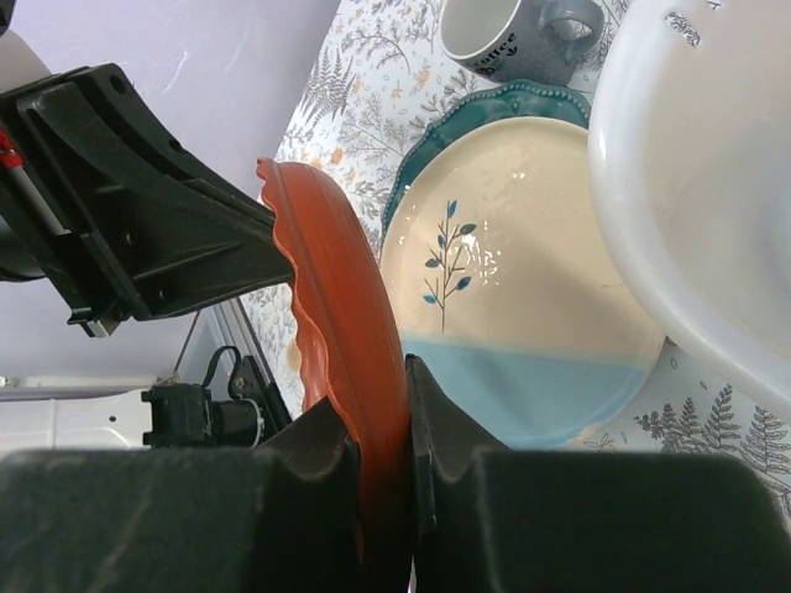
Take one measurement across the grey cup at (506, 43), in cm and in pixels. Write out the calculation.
Physical span ≈ 9.7 cm
Edges: (443, 43), (597, 43)
Span in pixels = 597 - 443 = 154 px
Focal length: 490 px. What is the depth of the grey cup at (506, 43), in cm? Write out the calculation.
Depth = focal length * physical span / span in pixels = 490 * 9.7 / 154 = 30.9 cm
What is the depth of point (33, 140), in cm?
17.3
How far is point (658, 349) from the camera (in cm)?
24.0
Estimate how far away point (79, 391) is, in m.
0.794
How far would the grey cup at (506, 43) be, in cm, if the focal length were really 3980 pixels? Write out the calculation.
Depth = focal length * physical span / span in pixels = 3980 * 9.7 / 154 = 250.7 cm
